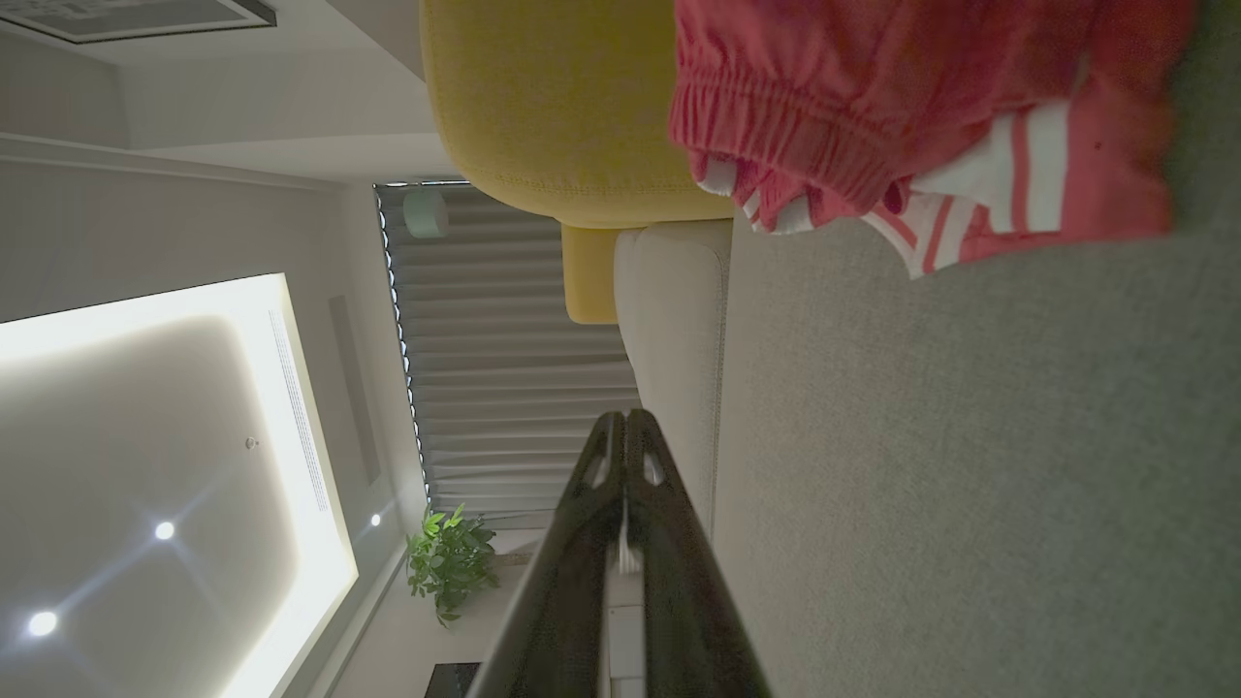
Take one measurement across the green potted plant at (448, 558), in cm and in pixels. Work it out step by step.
Physical span ≈ 69.0 cm
Edge pixels: (411, 588), (487, 529)
Apparent span = √((487 - 411)² + (588 - 529)²) = 96 px
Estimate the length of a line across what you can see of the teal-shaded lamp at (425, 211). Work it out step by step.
Physical span ≈ 31.7 cm
Edge pixels: (425, 187), (425, 237)
Apparent span = 237 - 187 = 50 px
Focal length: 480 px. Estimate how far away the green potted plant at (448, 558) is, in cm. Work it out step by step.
Distance = focal length · physical span / apparent span = 480 · 69.0 / 96 = 345.0 cm
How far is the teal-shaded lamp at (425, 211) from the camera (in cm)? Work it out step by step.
Distance = focal length · physical span / apparent span = 480 · 31.7 / 50 = 304.3 cm
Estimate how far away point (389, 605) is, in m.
3.66
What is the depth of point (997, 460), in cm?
13.7
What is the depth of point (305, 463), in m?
2.99
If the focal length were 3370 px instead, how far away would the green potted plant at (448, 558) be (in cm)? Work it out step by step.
Distance = focal length · physical span / apparent span = 3370 · 69.0 / 96 = 2422.2 cm
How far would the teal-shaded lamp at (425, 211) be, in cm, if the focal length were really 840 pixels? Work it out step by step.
Distance = focal length · physical span / apparent span = 840 · 31.7 / 50 = 532.6 cm
